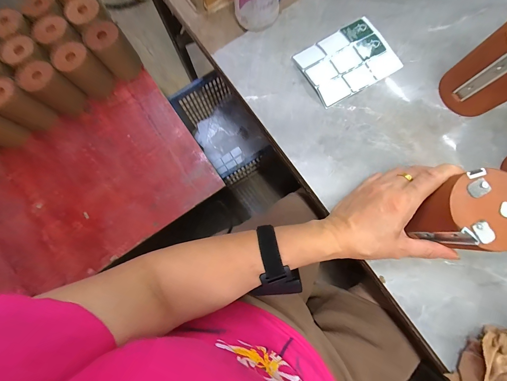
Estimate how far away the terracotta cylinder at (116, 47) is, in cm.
60.7
